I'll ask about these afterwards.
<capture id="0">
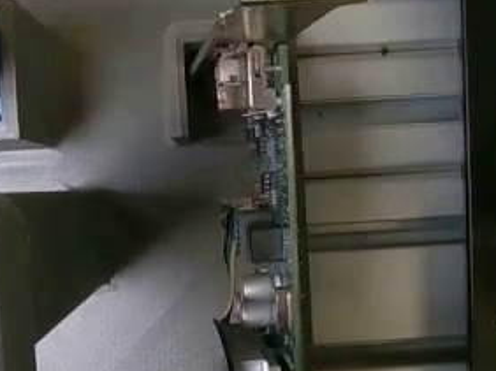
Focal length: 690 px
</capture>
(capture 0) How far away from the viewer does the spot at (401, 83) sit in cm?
23.0 cm
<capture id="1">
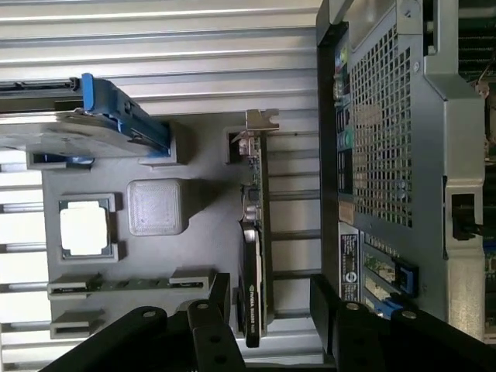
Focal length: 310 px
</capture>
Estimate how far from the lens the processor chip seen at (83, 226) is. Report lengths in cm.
27.7 cm
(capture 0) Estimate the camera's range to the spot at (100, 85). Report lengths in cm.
22.0 cm
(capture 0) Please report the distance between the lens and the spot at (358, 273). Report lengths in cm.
22.9 cm
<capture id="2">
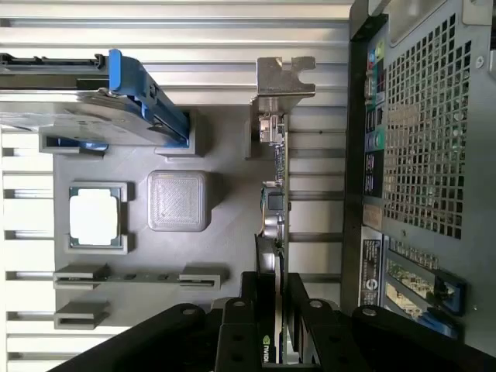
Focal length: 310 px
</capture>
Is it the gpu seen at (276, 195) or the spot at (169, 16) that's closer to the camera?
The gpu seen at (276, 195)
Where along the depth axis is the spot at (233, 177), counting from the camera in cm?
28.0 cm
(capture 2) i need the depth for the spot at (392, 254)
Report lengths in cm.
24.5 cm
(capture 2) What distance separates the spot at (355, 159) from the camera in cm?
26.4 cm
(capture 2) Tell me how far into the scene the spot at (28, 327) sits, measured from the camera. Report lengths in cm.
29.2 cm
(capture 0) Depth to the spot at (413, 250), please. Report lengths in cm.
22.9 cm
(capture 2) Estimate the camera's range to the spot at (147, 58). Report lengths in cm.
28.5 cm
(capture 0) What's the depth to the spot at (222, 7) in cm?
22.3 cm
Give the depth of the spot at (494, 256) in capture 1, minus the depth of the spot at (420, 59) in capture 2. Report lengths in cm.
10.1 cm
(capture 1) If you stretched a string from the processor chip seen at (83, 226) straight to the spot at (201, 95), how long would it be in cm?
16.5 cm
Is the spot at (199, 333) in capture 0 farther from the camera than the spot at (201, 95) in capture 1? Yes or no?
No
